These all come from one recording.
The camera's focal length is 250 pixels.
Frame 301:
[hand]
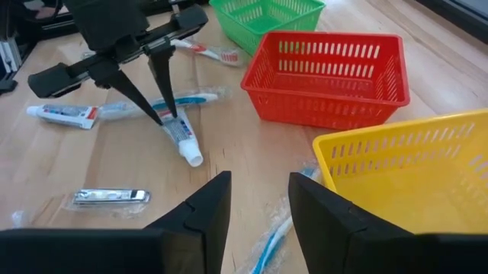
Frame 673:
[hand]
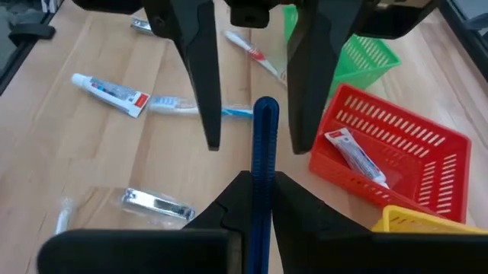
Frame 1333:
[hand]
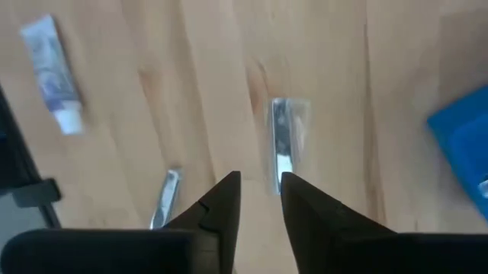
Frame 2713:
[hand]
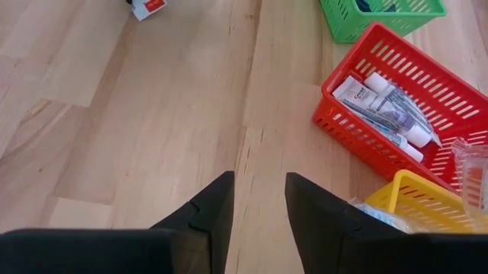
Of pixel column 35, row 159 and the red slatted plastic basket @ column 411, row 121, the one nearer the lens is pixel column 35, row 159.
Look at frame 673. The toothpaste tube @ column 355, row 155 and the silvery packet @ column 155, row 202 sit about 9.0 in from each other.
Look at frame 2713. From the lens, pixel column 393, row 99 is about 9.8 in away.
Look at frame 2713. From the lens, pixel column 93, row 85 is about 8.9 in away.
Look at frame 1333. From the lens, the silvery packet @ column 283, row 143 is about 8.2 in away.
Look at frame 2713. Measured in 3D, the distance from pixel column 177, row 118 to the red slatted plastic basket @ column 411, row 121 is 8.8 in.
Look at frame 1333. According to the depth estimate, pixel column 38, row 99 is 9.4 in from the camera.
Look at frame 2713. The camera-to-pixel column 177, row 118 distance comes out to 9.0 in.
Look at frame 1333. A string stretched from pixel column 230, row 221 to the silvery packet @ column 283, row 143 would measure 5.8 in.
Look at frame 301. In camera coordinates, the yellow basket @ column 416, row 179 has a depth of 8.6 in.
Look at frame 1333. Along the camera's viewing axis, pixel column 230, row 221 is 2.6 in out.
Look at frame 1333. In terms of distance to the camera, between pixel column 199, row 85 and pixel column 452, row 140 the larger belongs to pixel column 199, row 85.
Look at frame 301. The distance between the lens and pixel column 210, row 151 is 10.8 in.
